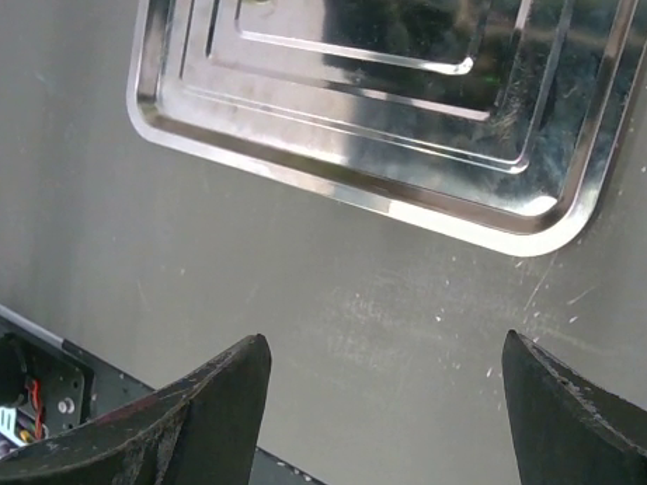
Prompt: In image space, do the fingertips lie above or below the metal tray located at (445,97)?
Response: below

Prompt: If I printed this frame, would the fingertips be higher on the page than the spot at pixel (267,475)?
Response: yes

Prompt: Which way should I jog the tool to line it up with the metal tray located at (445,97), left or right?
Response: right

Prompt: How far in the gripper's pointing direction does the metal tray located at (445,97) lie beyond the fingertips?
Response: about 0.191 meters

